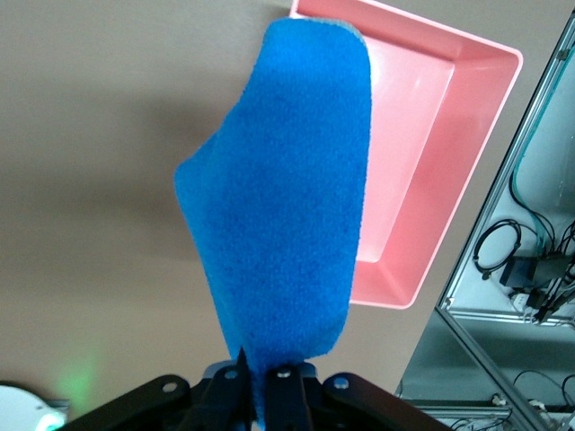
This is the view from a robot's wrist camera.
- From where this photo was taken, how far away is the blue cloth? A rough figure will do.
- It's about 0.12 m away.
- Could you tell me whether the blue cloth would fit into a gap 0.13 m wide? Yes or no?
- yes
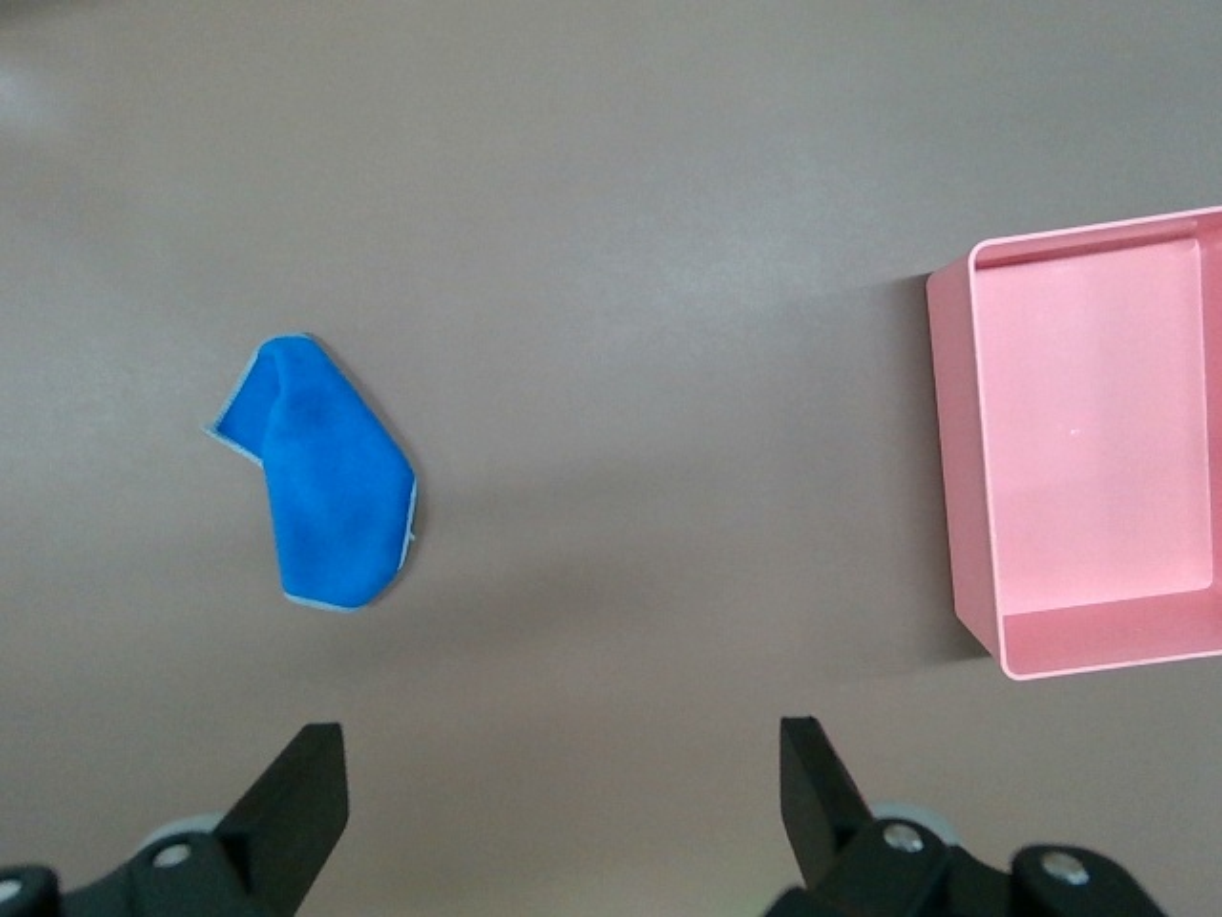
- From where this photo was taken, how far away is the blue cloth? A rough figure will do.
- It's about 0.62 m away.
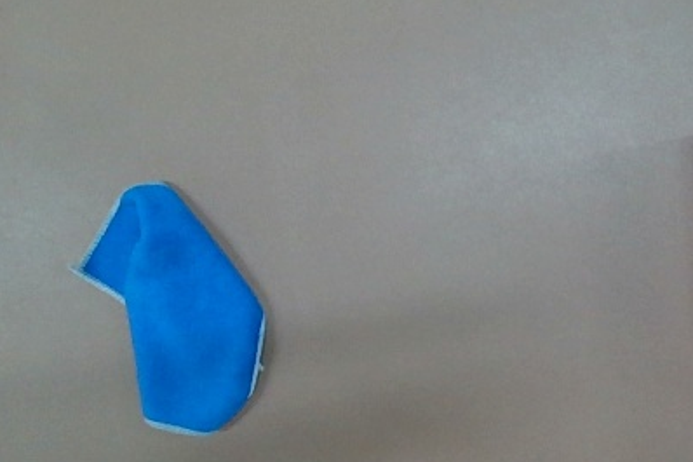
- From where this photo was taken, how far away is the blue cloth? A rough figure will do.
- It's about 0.62 m away.
